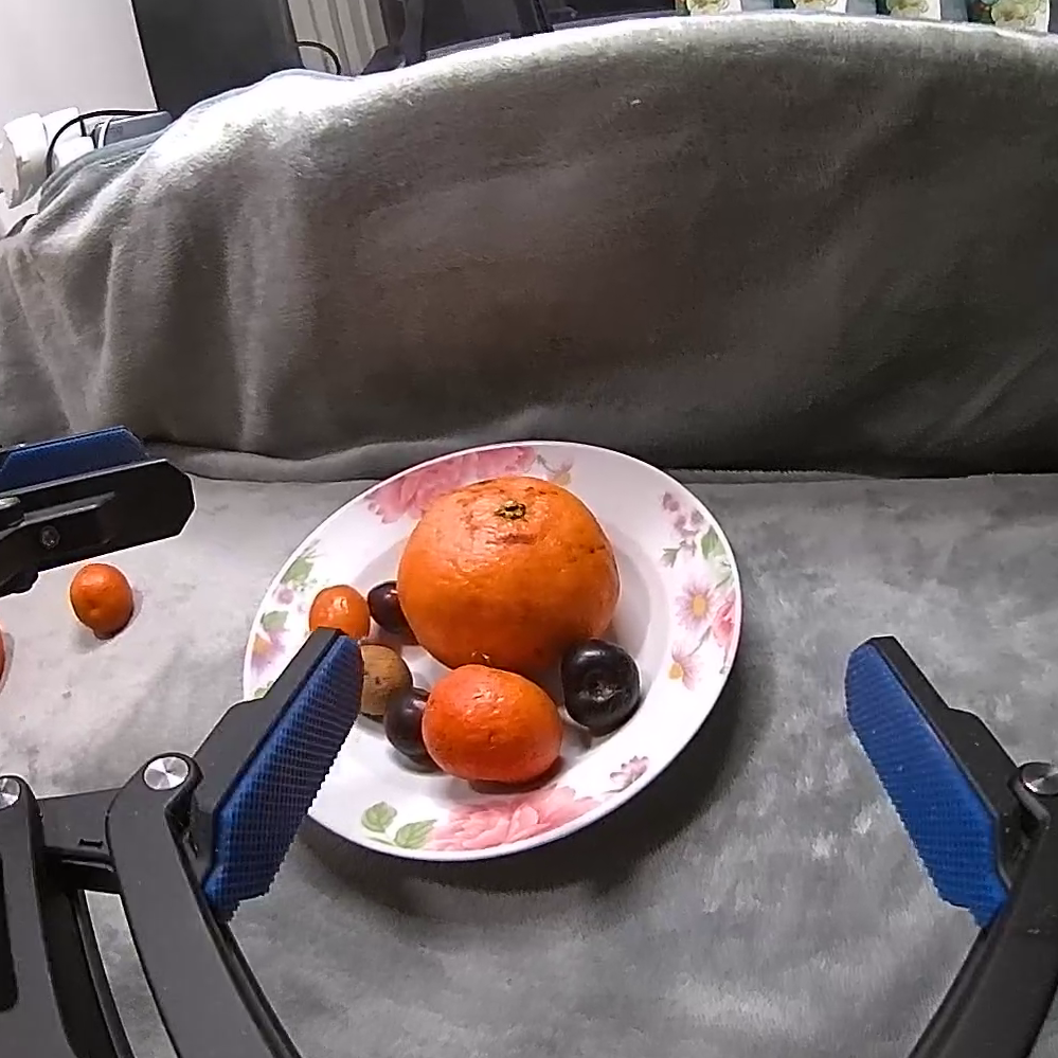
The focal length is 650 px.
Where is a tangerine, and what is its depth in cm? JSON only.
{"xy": [509, 574], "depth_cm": 19.0}
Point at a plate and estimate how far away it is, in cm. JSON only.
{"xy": [680, 597], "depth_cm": 21.8}
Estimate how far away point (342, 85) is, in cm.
24.0
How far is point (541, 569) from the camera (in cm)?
19.3
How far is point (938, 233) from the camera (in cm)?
20.8
